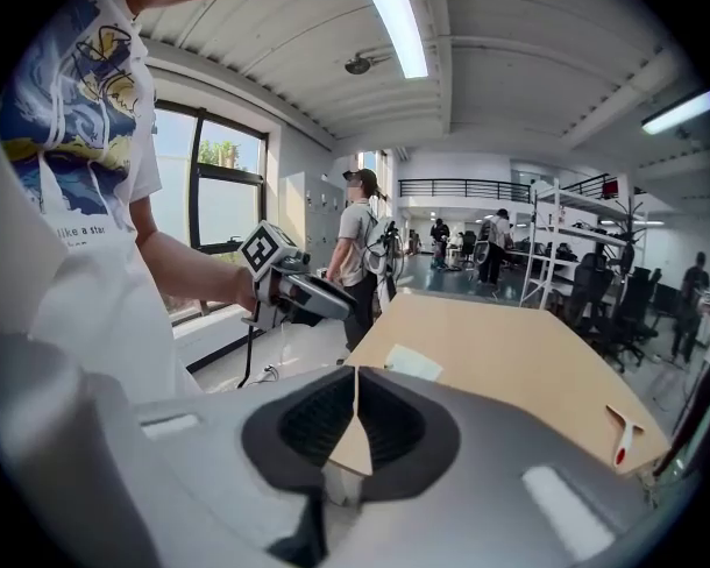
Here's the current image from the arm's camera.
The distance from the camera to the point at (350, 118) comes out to one hundred ninety-eight centimetres.
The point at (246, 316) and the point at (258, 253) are one hundred ninety-three centimetres apart.
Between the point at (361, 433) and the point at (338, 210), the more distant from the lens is the point at (338, 210).
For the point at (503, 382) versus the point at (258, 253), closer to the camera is the point at (258, 253).
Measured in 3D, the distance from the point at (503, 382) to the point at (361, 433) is forty-two centimetres.
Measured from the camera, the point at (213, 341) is one hundred forty-five centimetres away.
